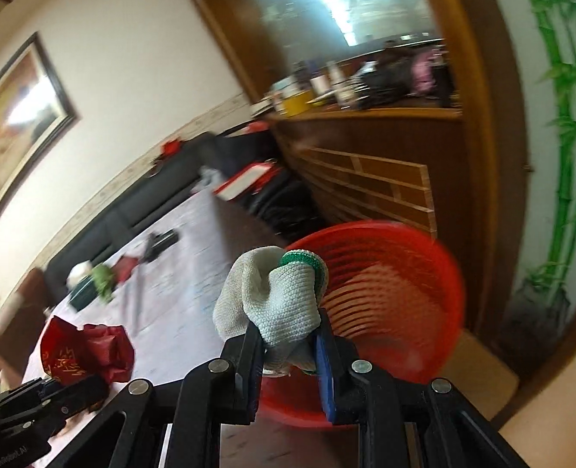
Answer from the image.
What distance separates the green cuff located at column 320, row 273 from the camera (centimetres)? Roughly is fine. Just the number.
12
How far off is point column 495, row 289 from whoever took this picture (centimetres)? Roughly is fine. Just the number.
44
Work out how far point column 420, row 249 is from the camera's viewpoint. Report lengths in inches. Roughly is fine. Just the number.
9
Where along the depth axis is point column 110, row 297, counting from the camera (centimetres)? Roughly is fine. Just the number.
54
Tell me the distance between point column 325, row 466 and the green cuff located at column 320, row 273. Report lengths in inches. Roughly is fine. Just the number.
6
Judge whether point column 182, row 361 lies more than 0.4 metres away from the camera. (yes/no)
no
